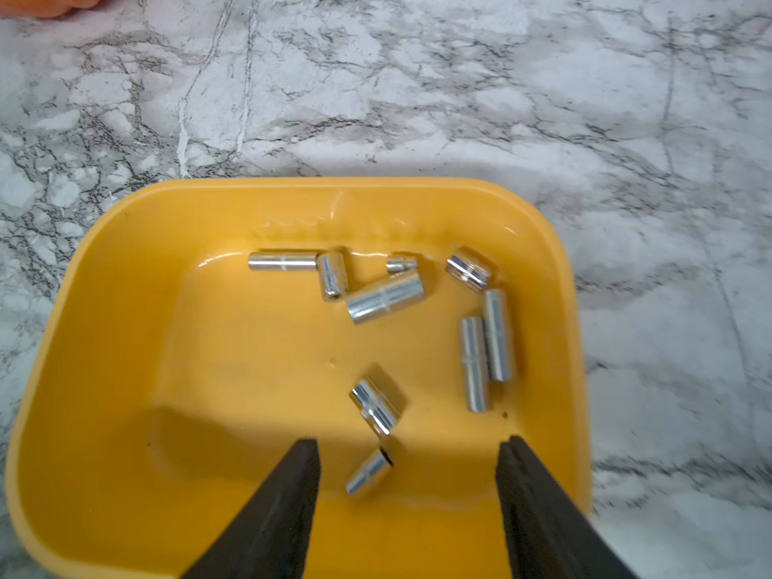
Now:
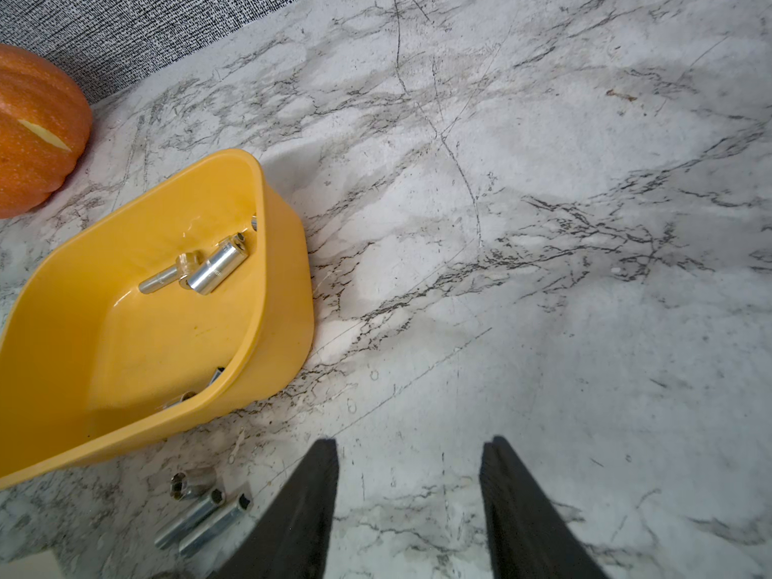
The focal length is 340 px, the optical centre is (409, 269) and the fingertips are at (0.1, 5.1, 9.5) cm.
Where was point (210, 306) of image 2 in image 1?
[357, 338]
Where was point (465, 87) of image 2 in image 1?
[756, 216]
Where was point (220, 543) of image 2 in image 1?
out of view
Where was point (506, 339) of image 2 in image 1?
out of view
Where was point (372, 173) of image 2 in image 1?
[612, 266]
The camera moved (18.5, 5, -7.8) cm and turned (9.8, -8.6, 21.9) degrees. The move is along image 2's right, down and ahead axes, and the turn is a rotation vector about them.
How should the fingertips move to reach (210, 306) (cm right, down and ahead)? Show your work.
In image 1: (357, 338)
Lens distortion: small
Corrected for the turn = (357, 338) rotated by (-9.8, 8.6, -21.9) degrees = (448, 405)
Parallax in x = 448 - 210 = 238 px
Pixels from centre = 448 - 409 = 39 px
Depth = (focal length × move right - pixels from centre × move ahead) / parallax = (340 × 18.5 - 39 × (-7.8)) / 238 = (6290 - (-304.2)) / 238 = 6594.2 / 238 = 27.7 cm
Right of the camera ≈ -16.2 cm
Down from the camera ≈ 2.8 cm
Offset = (right, down, depth) - fingertips = (-16.2, 2.8, 27.7) - (0.1, 5.1, 9.5) = (-16.3, -2.3, 18.2) cm
Would the fingertips close on that exact spot? no
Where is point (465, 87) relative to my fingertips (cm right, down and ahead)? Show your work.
In image 1: (756, 216)
Lens distortion: small
Corrected for the turn = (756, 216) rotated by (-9.8, 8.6, -21.9) degrees = (813, 118)
Parallax in x = 813 - 465 = 348 px
Pixels from centre = 813 - 409 = 404 px
Depth = (focal length × move right - pixels from centre × move ahead) / parallax = (340 × 18.5 - 404 × (-7.8)) / 348 = (6290 - (-3151.2)) / 348 = 9441.2 / 348 = 27.1 cm
Right of the camera ≈ 4.5 cm
Down from the camera ≈ -13.5 cm
Offset = (right, down, depth) - fingertips = (4.5, -13.5, 27.1) - (0.1, 5.1, 9.5) = (4.4, -18.6, 17.6) cm
Would the fingertips close on that exact spot? no
